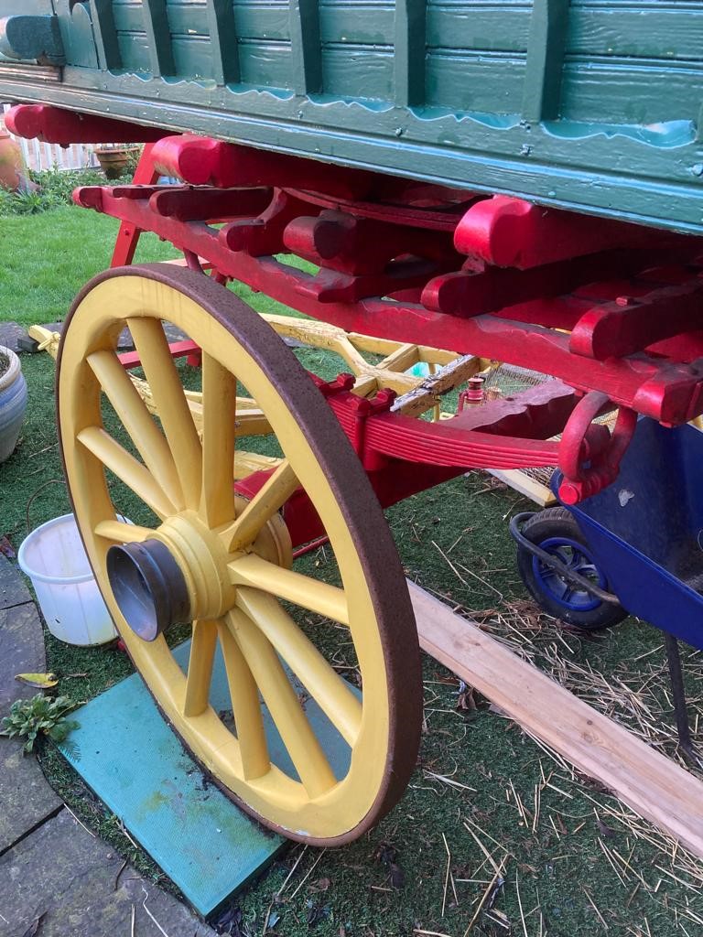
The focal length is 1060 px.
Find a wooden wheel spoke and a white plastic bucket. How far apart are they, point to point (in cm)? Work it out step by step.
Wooden wheel spoke: at (169, 403), depth ≈ 180.0 cm
White plastic bucket: at (66, 584), depth ≈ 228.4 cm
Difference across the image ≈ 47.4 cm
Depth difference = 228.4 - 180.0 = 48.4 cm
Total distance = sqrt(difference across the image^2 + depth difference^2) = sqrt(47.4^2 + 48.4^2) = 67.7 cm
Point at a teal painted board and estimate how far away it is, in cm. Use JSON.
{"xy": [167, 795], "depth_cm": 204.5}
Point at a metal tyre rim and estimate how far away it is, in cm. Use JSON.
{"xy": [244, 550], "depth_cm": 179.6}
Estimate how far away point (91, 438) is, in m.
1.990
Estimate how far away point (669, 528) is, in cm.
227.6
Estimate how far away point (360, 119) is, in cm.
142.0
